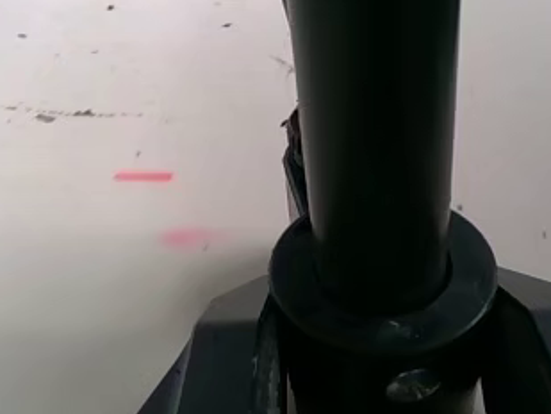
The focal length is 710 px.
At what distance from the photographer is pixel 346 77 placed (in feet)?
0.209

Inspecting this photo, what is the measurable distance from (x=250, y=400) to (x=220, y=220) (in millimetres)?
66

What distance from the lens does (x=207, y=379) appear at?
6.9 cm

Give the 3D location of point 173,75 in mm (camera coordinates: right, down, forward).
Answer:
(-23, -30, 164)

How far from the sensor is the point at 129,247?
0.125 m

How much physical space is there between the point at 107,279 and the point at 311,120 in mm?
63

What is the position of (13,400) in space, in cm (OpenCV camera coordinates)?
(-3.8, 2.8, 10.2)

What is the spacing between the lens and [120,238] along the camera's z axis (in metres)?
0.127

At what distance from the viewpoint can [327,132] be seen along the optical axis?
68 millimetres

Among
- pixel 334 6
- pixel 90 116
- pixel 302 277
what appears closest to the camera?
pixel 334 6

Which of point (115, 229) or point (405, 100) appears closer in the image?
point (405, 100)

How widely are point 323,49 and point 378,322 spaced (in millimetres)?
31

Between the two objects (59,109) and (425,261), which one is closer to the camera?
(425,261)

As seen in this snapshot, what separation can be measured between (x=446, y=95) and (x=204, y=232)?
69 millimetres

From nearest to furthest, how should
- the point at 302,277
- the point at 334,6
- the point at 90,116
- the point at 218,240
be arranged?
1. the point at 334,6
2. the point at 302,277
3. the point at 218,240
4. the point at 90,116

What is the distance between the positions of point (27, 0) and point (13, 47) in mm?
23

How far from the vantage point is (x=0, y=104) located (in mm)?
158

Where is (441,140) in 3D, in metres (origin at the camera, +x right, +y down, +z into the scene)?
(0.016, -0.007, 0.069)

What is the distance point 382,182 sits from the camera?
6.9 centimetres

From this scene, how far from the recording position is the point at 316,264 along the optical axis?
0.082m

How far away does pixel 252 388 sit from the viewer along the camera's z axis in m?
0.067

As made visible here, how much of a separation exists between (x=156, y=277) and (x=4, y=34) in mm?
93
